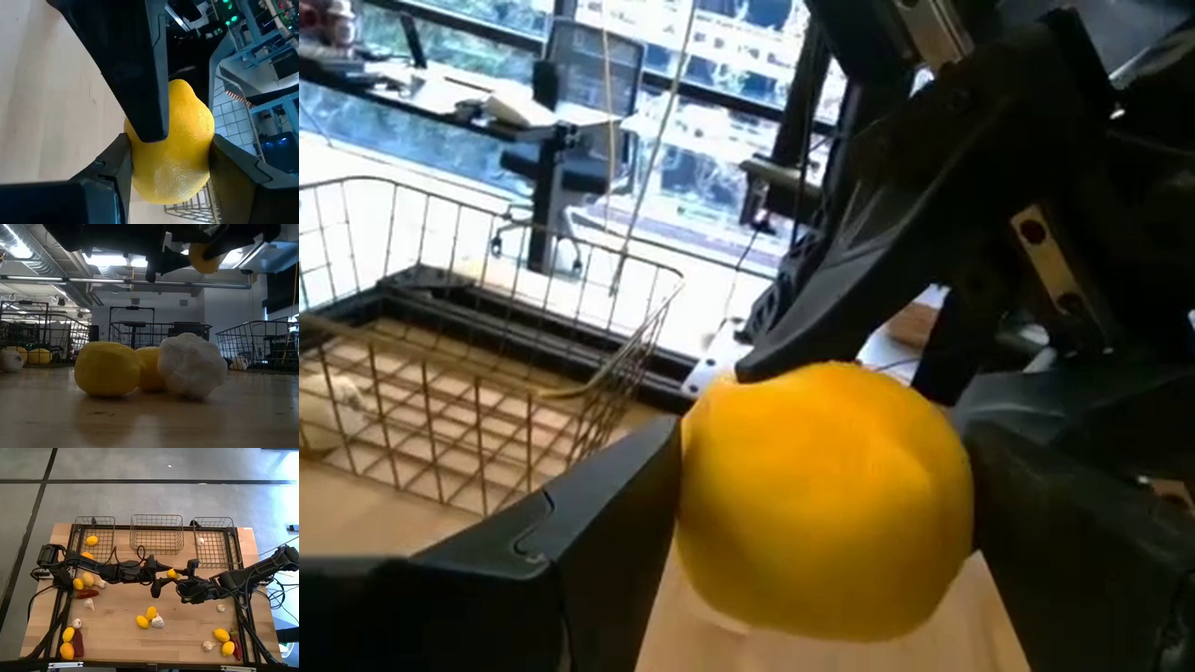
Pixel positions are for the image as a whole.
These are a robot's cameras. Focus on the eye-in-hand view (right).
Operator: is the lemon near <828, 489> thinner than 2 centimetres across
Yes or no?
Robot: no
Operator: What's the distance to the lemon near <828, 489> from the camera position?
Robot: 8.9 centimetres or so.
